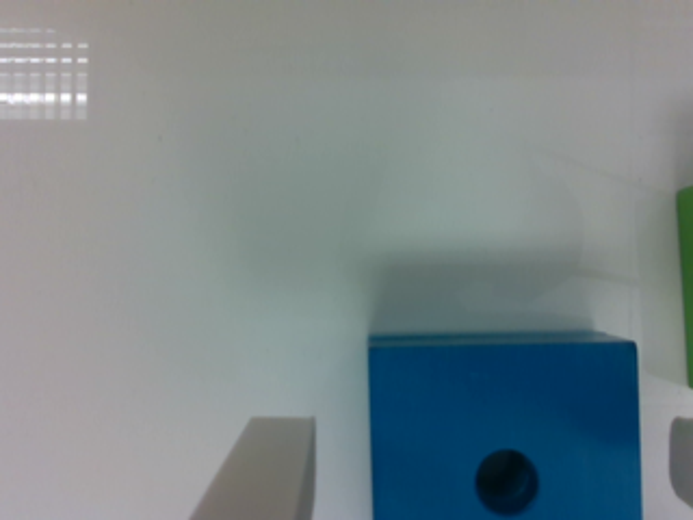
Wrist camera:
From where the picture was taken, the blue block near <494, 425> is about 0.17 meters away.
